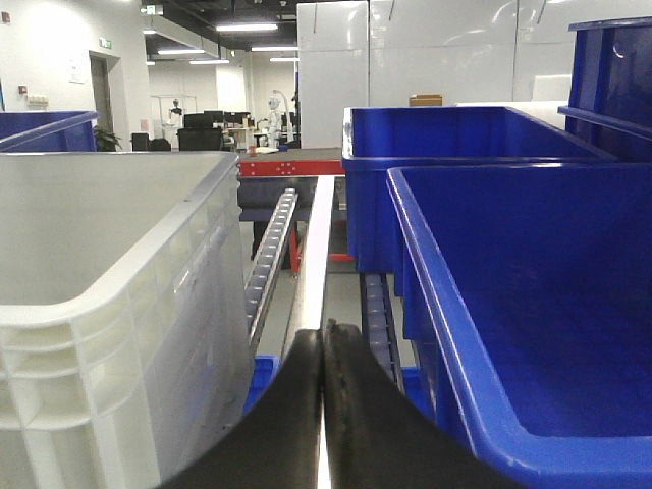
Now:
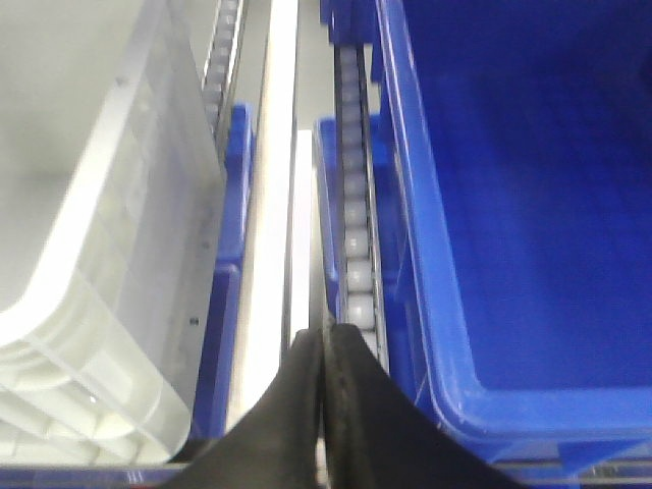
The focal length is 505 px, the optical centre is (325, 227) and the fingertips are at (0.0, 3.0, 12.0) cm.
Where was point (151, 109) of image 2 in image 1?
[205, 237]
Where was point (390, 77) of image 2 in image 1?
[409, 239]
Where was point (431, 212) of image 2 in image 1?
[456, 309]
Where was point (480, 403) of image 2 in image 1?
[531, 448]
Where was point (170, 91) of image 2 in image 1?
[220, 239]
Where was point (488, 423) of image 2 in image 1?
[541, 466]
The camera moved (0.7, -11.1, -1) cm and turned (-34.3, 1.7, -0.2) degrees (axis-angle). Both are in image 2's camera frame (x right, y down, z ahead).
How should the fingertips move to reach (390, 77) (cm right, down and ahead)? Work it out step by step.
In image 1: (409, 239)
Lens distortion: small
Without the rotation = (409, 239) rotated by (34.3, -1.7, 0.2) degrees = (408, -99)
Disparity in y = -99 - 77 = -176 px
Pixels from centre = -99 - 227 = -326 px
Depth = (focal length · move down - pixels from centre · move ahead) / disparity = (505 · (-11.1) - (-326) · (-1)) / (-176) = (-5605.5 - 326) / (-176) = -5931.5 / (-176) = 33.7 cm
Right of the camera = (x - centre x) · depth / focal length = (390 - 325) · 33.7 / 505 = 4.3 cm
Down from the camera = (y - centre y) · depth / focal length = (77 - 227) · 33.7 / 505 = -10.0 cm
From the fingertips = (right, down, depth) - fingertips = (4.3, -10.0, 33.7) - (0.0, 3.0, 12.0) = (4.3, -13.0, 21.7) cm
Between the fingers? no
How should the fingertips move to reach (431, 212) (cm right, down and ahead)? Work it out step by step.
In image 1: (456, 309)
Lens distortion: small
Without the rotation = (456, 309) rotated by (34.3, -1.7, 0.2) degrees = (451, -8)
Disparity in y = -8 - 212 = -220 px
Pixels from centre = -8 - 227 = -235 px
Depth = (focal length · move down - pixels from centre · move ahead) / disparity = (505 · (-11.1) - (-235) · (-1)) / (-220) = (-5605.5 - 235) / (-220) = -5840.5 / (-220) = 26.5 cm
Right of the camera = (x - centre x) · depth / focal length = (431 - 325) · 26.5 / 505 = 5.6 cm
Down from the camera = (y - centre y) · depth / focal length = (212 - 227) · 26.5 / 505 = -0.8 cm
From the fingertips = (right, down, depth) - fingertips = (5.6, -0.8, 26.5) - (0.0, 3.0, 12.0) = (5.6, -3.8, 14.5) cm
Between the fingers? no
